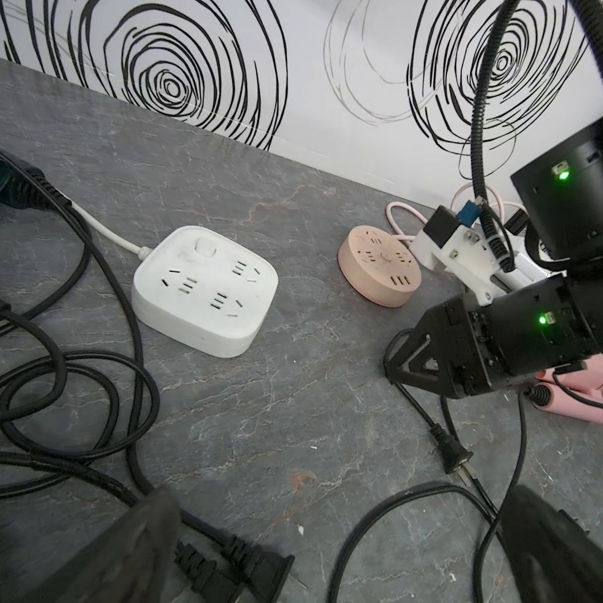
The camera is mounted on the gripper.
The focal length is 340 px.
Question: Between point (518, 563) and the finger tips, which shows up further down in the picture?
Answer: point (518, 563)

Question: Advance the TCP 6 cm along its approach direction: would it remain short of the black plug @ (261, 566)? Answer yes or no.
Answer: no

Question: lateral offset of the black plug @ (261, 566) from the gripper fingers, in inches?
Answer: 1.8 in left

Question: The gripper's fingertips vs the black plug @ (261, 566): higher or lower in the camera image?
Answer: higher

